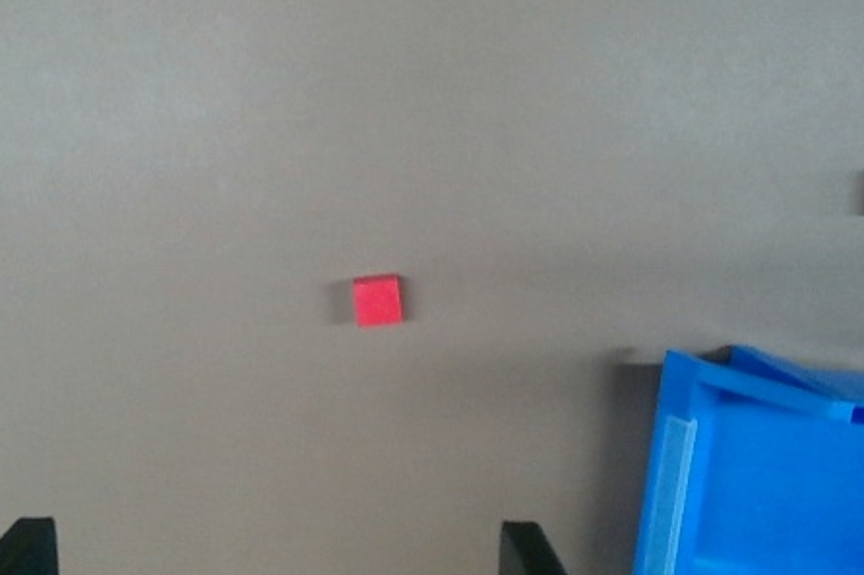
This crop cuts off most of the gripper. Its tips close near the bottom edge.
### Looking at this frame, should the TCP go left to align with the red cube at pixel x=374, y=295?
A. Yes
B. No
B

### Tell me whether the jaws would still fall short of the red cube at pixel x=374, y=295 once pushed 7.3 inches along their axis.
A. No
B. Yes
B

